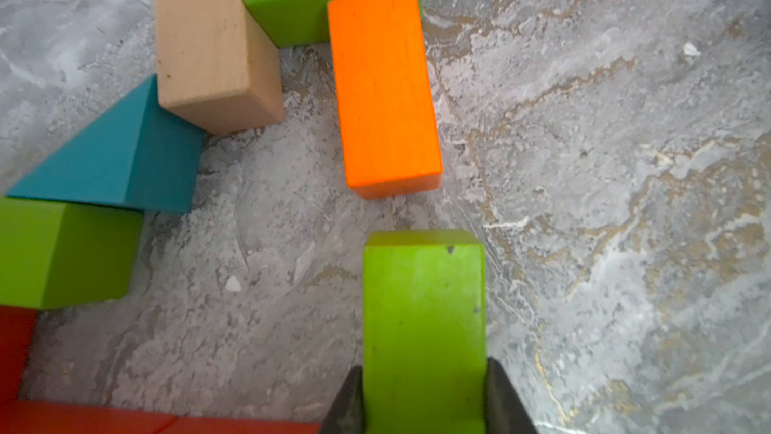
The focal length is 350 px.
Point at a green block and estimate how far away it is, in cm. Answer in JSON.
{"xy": [424, 308], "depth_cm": 8.4}
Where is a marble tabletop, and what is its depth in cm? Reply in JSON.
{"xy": [691, 183], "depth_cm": 13.3}
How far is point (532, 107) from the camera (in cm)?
13.8
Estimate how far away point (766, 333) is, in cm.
12.4
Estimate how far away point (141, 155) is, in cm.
10.9
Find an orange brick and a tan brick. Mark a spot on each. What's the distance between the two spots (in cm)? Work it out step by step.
Orange brick: at (385, 87), depth ≈ 10.9 cm
Tan brick: at (206, 27), depth ≈ 11.2 cm
Gap in the image plane ≈ 6.1 cm
Depth gap = 11.2 - 10.9 = 0.3 cm
Distance = √(gap in the image plane² + depth gap²) = √(6.1² + 0.3²) = 6.1 cm
